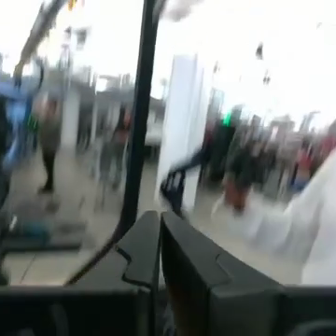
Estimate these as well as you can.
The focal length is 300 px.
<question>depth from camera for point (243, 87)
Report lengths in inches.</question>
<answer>The depth is 154.3 inches.</answer>
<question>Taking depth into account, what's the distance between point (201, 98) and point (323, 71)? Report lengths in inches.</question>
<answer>About 53.9 inches apart.</answer>
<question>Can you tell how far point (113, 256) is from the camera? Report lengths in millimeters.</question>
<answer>I'd estimate 69 millimeters.</answer>
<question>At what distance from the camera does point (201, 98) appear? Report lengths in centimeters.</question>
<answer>It's about 374.5 centimeters away.</answer>
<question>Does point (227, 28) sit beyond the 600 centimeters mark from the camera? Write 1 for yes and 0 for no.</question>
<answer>0</answer>
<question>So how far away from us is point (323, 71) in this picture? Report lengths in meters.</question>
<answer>Roughly 3.632 meters.</answer>
